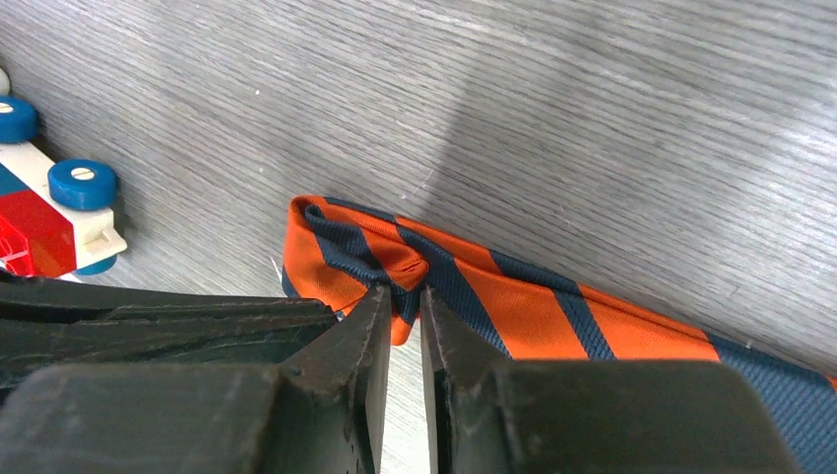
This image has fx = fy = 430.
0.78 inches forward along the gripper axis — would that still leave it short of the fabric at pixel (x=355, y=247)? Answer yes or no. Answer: no
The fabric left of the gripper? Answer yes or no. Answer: yes
